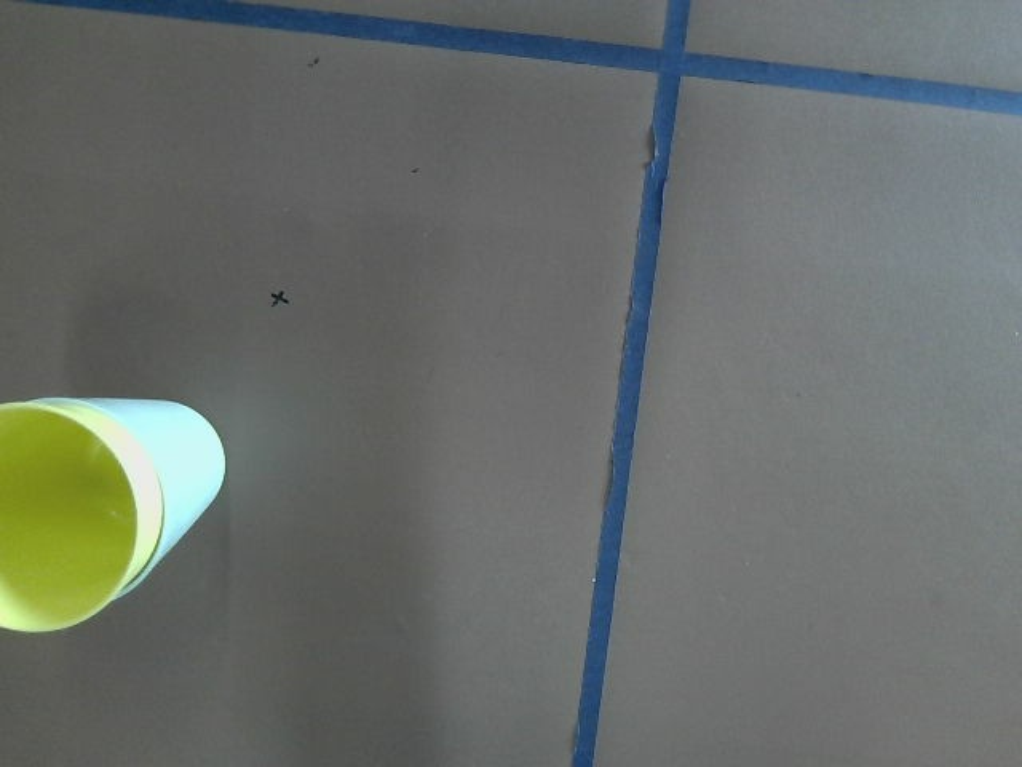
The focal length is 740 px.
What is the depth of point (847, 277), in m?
0.34
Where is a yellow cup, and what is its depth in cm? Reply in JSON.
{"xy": [80, 483], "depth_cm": 32.2}
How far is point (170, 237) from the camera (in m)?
0.33
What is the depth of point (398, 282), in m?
0.34
